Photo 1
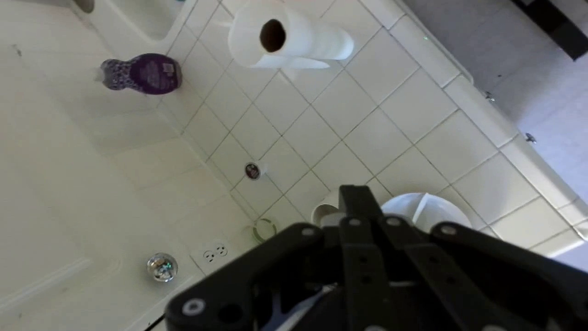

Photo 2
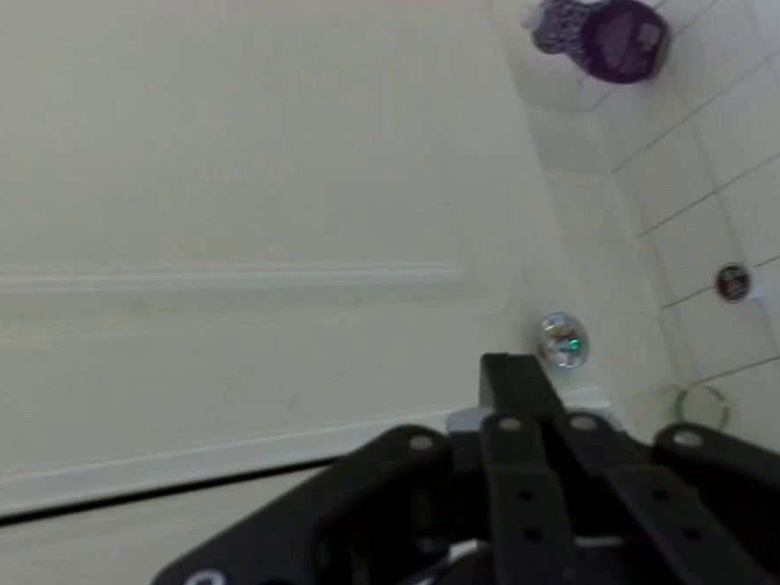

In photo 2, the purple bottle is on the right.
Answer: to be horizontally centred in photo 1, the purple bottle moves right.
